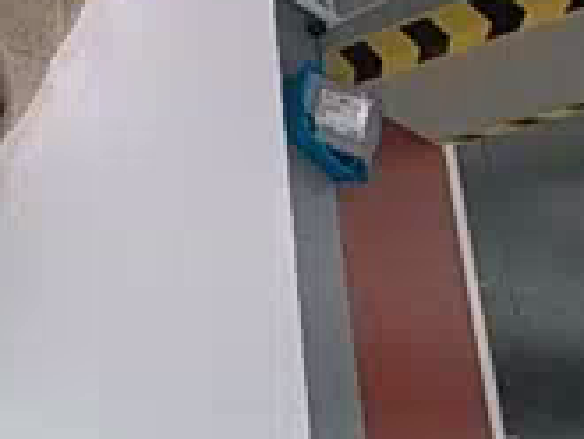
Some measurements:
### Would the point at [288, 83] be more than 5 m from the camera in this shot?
No

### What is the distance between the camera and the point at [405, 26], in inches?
84.0 in

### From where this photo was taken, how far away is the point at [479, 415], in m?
2.748 m

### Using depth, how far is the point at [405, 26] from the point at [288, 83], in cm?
34.8 cm

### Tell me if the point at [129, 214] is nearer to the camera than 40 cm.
Yes

